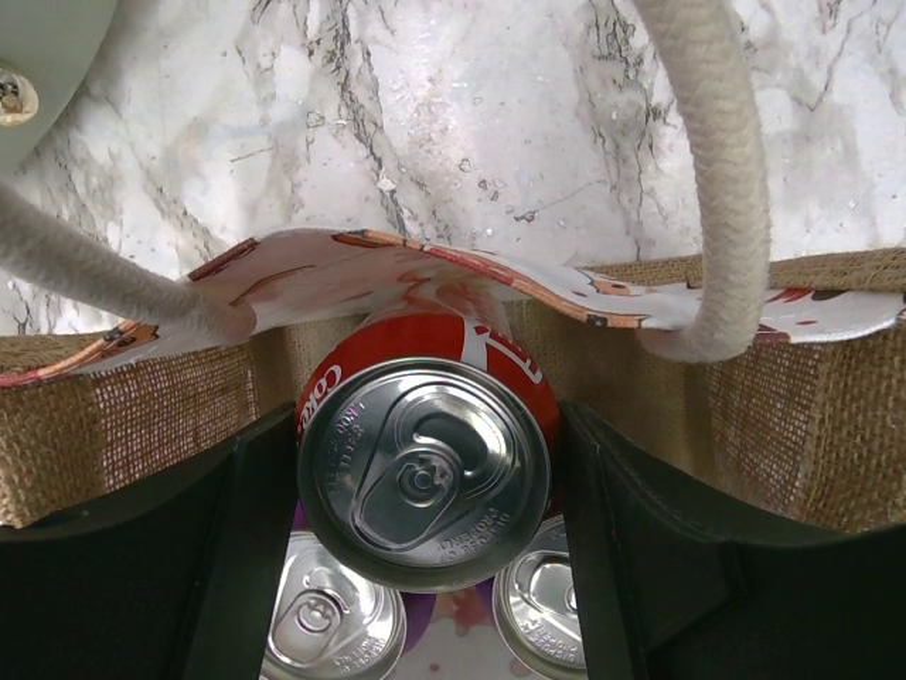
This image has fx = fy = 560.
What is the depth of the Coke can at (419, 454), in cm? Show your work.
Physical size ≈ 6.1 cm
Endpoints: (316, 533), (536, 366)
Apparent size = √((536 − 316)² + (533 − 366)²) = 276 px
Distance = focal length × physical size ÷ apparent size = 560 × 6.1 ÷ 276 = 12.4 cm
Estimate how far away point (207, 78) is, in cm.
25.3
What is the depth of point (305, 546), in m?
0.157
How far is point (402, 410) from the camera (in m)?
0.115
